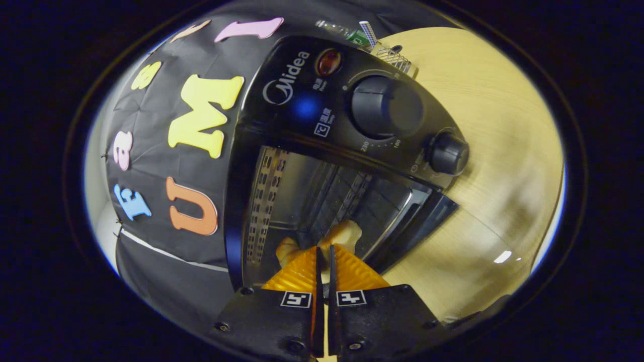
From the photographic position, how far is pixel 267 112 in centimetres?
6.0

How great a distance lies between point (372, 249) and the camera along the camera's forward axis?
0.605ft

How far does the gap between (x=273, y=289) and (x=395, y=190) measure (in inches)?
6.31

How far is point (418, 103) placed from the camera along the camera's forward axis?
6.9 cm

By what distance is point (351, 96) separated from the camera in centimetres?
6.6

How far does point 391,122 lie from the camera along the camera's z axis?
0.069 m

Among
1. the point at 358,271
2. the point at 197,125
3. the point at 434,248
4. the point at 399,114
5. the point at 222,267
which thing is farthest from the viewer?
the point at 222,267

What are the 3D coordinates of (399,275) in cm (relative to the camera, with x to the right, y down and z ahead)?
(10.6, 14.4, 17.4)

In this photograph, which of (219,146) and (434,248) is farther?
(219,146)

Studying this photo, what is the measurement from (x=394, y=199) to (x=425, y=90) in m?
0.133

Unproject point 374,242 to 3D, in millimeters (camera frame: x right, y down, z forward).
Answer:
(64, 81, 183)

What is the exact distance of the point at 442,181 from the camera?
0.445ft

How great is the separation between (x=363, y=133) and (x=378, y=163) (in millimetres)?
25

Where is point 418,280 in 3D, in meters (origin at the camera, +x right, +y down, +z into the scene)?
(0.121, 0.138, 0.145)

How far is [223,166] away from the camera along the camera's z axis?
1.833ft

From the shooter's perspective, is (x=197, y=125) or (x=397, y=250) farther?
(x=197, y=125)

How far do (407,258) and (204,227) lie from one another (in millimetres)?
826

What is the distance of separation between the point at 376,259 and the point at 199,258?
955 mm

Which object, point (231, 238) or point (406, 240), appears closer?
point (231, 238)

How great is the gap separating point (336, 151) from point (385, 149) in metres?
0.032

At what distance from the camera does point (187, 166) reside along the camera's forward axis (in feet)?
1.672

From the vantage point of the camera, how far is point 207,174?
54.9 cm

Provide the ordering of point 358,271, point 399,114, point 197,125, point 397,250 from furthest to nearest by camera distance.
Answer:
point 197,125
point 397,250
point 358,271
point 399,114
